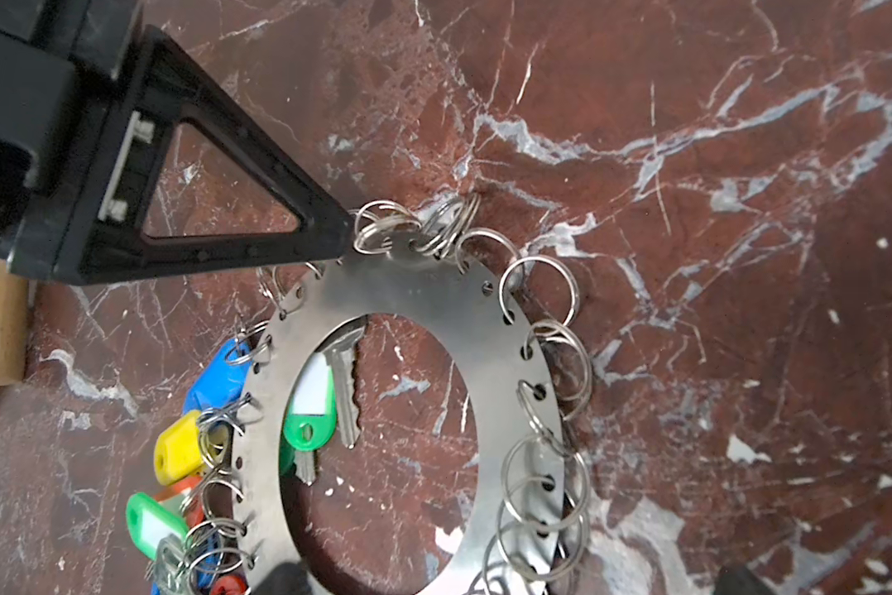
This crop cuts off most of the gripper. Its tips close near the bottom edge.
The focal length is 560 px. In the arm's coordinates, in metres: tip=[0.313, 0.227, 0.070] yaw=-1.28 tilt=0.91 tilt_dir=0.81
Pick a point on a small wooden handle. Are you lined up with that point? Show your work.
Small wooden handle: pixel (2, 302)
Going straight down, the gripper lands at: (624, 540)
Gap right in the picture ~ -0.387 m
Gap up in the picture ~ 0.104 m
Picture right, in the arm's axes = (cos(yaw), sin(yaw)) = (cos(-1.28), sin(-1.28)) = (0.287, -0.958)
Picture up, in the arm's axes = (-sin(yaw), cos(yaw)) = (0.958, 0.287)
Move = gap right * picture right + gap up * picture up = -0.387 * (0.287, -0.958) + 0.104 * (0.958, 0.287) = (-0.011, 0.401) m
Goal = tip + move = (0.313, 0.227) + (-0.011, 0.401) = (0.302, 0.628) m
Length of the move = sqrt((-0.011)**2 + 0.401**2) = 0.401 m
Lined up (within 0.02 m)? 0.401 >= 0.02, so no
